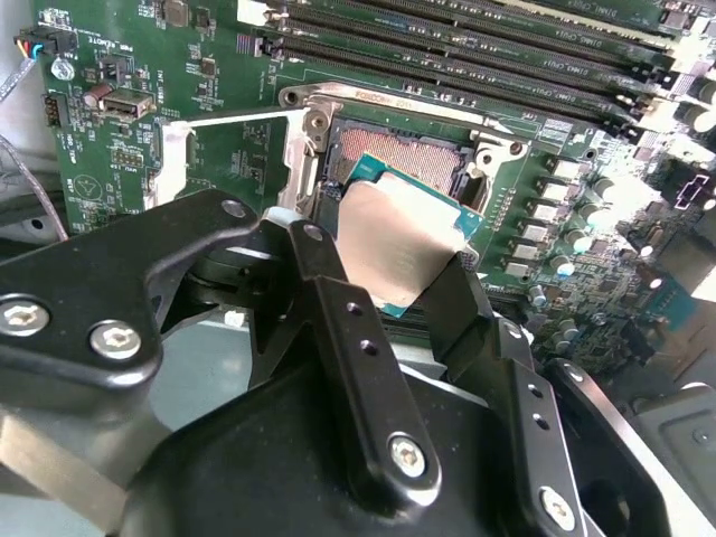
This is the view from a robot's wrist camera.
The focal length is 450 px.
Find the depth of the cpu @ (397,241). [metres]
about 0.150 m
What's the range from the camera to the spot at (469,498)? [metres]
about 0.069 m
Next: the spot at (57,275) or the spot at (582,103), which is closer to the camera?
the spot at (57,275)
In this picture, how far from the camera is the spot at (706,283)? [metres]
about 0.187 m
